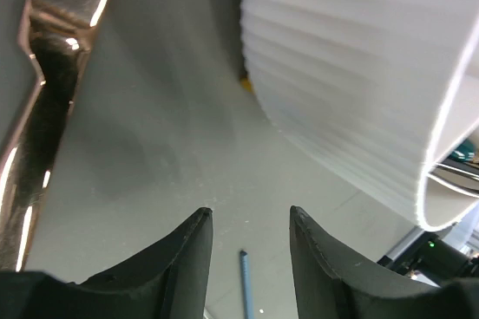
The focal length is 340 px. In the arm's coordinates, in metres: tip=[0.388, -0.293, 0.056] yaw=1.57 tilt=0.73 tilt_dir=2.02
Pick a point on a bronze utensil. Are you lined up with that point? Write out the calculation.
Bronze utensil: pixel (40, 94)
Where the gripper would land, going straight down: (204, 178)
Offset right in the picture ≈ -0.060 m
Offset up in the picture ≈ 0.060 m
Picture right, in the arm's axes = (cos(yaw), sin(yaw)) = (cos(1.57), sin(1.57)) = (0.001, 1.000)
Picture up, in the arm's axes = (-sin(yaw), cos(yaw)) = (-1.000, 0.001)
Move = offset right · picture right + offset up · picture up = -0.060 · (0.001, 1.000) + 0.060 · (-1.000, 0.001) = (-0.060, -0.060) m
New position = tip + move = (0.388, -0.293) + (-0.060, -0.060) = (0.328, -0.353) m
Length of the move = √((-0.060)² + (-0.060)²) = 0.085 m
Lined up (within 0.02 m)? 0.085 ≥ 0.02, so no
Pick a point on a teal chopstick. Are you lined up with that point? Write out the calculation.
Teal chopstick: pixel (246, 310)
Where the gripper would land, going straight down: (204, 178)
Offset right in the picture ≈ 0.030 m
Offset up in the picture ≈ -0.149 m
Picture right, in the arm's axes = (cos(yaw), sin(yaw)) = (cos(1.57), sin(1.57)) = (0.001, 1.000)
Picture up, in the arm's axes = (-sin(yaw), cos(yaw)) = (-1.000, 0.001)
Move = offset right · picture right + offset up · picture up = 0.030 · (0.001, 1.000) + (-0.149) · (-1.000, 0.001) = (0.149, 0.030) m
New position = tip + move = (0.388, -0.293) + (0.149, 0.030) = (0.537, -0.263) m
Length of the move = √(0.149² + 0.030²) = 0.152 m
Lined up (within 0.02 m)? 0.152 ≥ 0.02, so no
